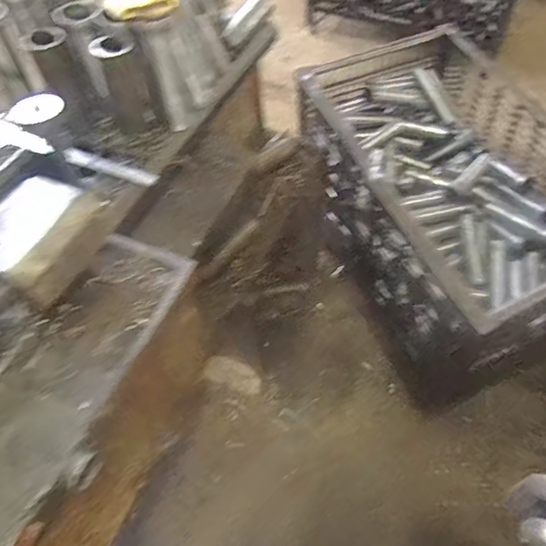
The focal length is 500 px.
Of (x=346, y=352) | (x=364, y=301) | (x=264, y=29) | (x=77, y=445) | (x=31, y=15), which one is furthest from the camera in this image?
(x=364, y=301)

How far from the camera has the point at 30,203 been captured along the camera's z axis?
0.617 m

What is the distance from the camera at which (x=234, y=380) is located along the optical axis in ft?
4.836

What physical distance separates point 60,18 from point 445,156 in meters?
1.048

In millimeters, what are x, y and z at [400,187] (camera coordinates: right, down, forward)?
(354, -238, 1347)

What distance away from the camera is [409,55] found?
134.3 centimetres

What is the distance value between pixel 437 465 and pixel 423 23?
1.850m

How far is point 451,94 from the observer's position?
1.373 m

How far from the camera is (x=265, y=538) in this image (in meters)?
1.327

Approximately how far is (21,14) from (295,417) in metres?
1.132

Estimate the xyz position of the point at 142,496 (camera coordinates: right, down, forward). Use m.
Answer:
(-0.330, 0.572, 1.363)

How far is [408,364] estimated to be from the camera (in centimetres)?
150.7

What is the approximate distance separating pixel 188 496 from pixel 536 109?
1.310 metres

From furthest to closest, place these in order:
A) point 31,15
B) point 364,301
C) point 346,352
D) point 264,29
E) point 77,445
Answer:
point 364,301
point 346,352
point 264,29
point 31,15
point 77,445

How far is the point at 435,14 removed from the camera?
2.100 meters

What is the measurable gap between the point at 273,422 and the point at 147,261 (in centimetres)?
89.0

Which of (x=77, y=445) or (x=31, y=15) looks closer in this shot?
(x=77, y=445)

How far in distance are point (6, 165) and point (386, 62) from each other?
1.022m

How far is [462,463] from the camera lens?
1.344m

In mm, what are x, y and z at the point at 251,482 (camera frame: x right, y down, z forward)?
(-51, 559, 1388)

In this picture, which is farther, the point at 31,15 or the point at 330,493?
the point at 330,493

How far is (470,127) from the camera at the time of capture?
1.386 meters

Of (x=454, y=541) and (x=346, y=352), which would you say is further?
(x=346, y=352)
